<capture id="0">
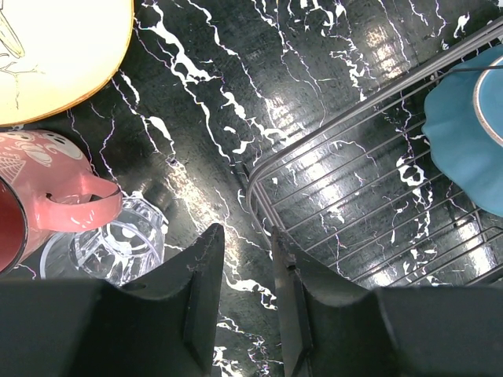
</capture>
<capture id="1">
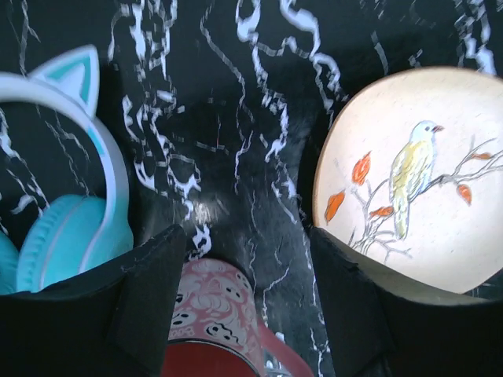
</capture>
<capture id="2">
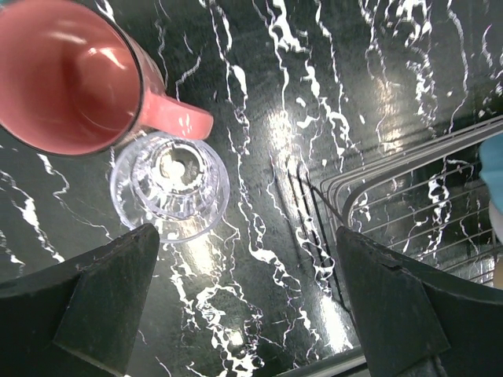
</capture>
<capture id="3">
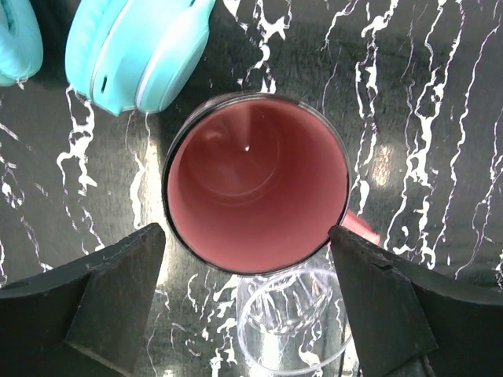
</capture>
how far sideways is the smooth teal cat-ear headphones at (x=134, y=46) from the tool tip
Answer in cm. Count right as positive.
-5.7
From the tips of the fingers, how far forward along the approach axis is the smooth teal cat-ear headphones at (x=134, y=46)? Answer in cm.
6.9
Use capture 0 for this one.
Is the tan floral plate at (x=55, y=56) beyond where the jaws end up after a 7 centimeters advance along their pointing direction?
Yes.
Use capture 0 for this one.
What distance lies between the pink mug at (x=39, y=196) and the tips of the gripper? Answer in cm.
13.4
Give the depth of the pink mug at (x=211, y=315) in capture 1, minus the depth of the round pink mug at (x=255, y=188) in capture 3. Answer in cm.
-6.4
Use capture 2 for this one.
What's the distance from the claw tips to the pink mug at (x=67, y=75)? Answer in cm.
21.8
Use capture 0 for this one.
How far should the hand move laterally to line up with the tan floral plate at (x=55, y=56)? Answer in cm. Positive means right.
-15.9
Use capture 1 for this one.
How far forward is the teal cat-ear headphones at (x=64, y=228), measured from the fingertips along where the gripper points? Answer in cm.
3.1
